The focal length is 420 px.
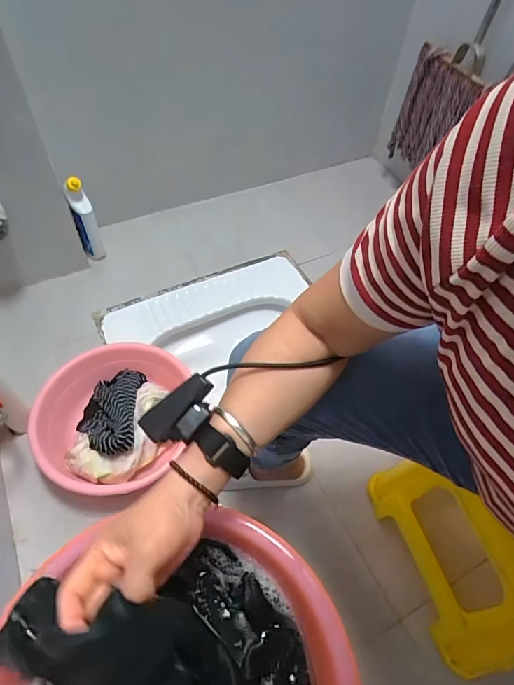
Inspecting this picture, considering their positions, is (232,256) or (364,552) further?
(232,256)

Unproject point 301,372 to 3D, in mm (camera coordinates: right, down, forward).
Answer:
(41, 27, 380)

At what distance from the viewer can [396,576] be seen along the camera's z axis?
0.743 meters

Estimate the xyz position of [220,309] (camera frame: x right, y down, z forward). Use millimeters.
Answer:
(-96, -85, 1086)

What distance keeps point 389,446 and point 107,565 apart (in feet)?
1.044

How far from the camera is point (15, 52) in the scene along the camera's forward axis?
0.645 m

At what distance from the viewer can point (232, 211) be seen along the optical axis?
1.352 meters

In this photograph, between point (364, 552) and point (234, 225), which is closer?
point (364, 552)

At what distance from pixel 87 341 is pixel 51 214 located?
0.350m

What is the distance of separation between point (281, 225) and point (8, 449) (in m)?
1.086

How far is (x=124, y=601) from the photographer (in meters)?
0.296

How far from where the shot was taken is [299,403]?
0.386 m

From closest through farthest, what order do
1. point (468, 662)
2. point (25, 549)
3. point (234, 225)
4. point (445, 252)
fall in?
point (445, 252), point (468, 662), point (25, 549), point (234, 225)

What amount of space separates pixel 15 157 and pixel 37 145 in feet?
0.200

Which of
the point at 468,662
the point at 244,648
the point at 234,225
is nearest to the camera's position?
the point at 244,648

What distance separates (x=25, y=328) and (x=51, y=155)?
0.381m

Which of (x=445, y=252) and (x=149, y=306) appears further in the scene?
(x=149, y=306)

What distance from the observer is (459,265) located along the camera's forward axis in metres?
0.237

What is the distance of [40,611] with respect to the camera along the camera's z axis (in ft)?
1.068

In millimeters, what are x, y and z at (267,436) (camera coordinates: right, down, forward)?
(10, 84, 376)

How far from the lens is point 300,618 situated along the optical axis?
0.444 meters

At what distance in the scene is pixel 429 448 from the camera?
0.469 metres

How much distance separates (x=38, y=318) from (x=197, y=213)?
22.03 inches
